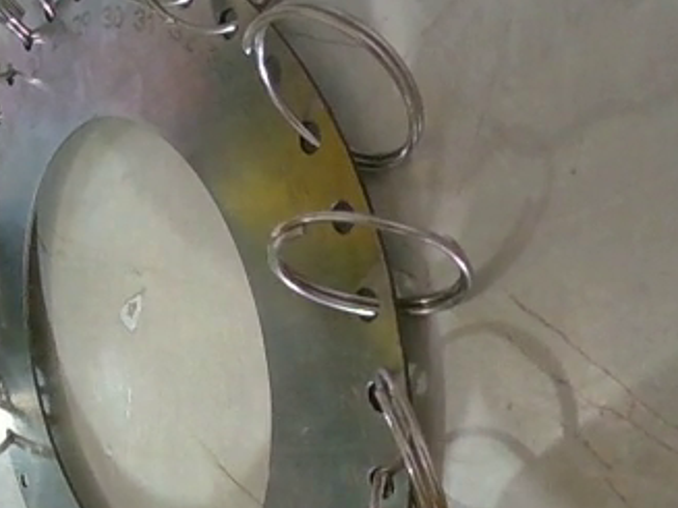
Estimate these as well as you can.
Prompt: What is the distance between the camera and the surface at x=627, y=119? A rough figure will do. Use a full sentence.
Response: In this image, the depth of the surface at x=627, y=119 is roughly 0.08 m.

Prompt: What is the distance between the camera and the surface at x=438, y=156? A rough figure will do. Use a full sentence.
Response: In this image, the depth of the surface at x=438, y=156 is roughly 0.10 m.

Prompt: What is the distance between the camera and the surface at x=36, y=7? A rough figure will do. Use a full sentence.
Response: In this image, the depth of the surface at x=36, y=7 is roughly 0.16 m.

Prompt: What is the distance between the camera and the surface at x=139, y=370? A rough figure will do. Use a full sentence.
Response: In this image, the depth of the surface at x=139, y=370 is roughly 0.15 m.

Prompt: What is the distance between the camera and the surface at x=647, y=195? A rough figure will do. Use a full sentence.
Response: In this image, the depth of the surface at x=647, y=195 is roughly 0.08 m.

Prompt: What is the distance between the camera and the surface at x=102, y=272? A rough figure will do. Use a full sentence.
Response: In this image, the depth of the surface at x=102, y=272 is roughly 0.16 m.

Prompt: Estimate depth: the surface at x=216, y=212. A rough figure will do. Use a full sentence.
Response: In camera coordinates, the surface at x=216, y=212 has a depth of 0.13 m.

